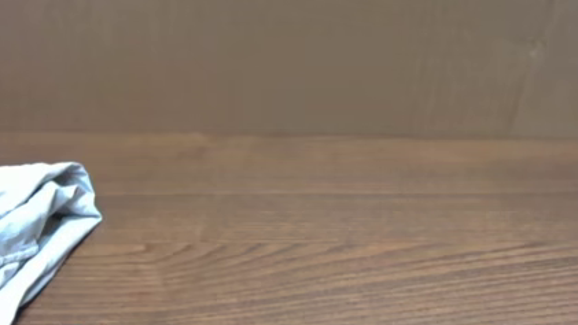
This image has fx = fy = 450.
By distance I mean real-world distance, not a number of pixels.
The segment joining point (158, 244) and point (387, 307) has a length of twenty centimetres.
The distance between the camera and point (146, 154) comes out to fifty-five centimetres.
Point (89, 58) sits fifty-five centimetres from the camera.
